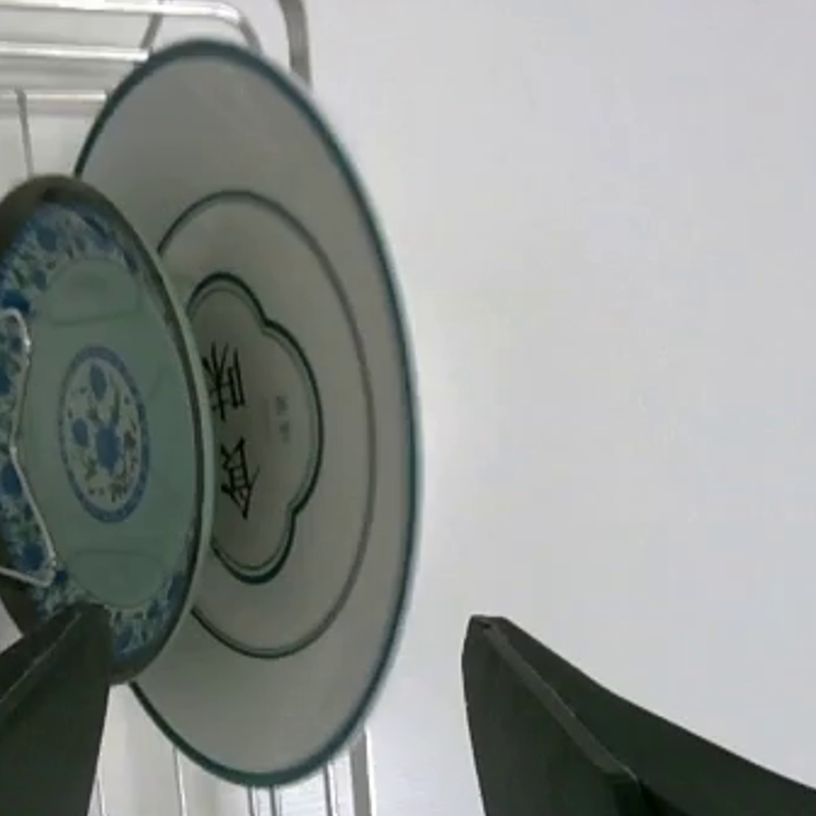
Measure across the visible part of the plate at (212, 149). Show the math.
Physical size ≈ 18.0 cm
Edge pixels: (220, 45), (302, 776)
Size in pixels = sqrt((302 - 220)^2 + (776 - 45)^2) = 736 px
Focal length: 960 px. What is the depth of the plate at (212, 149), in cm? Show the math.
Distance = focal length * physical size / size in pixels = 960 * 18.0 / 736 = 23.5 cm
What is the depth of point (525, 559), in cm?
43.9
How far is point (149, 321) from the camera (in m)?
0.252
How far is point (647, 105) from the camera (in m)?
0.442
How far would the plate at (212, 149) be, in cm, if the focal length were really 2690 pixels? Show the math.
Distance = focal length * physical size / size in pixels = 2690 * 18.0 / 736 = 65.8 cm
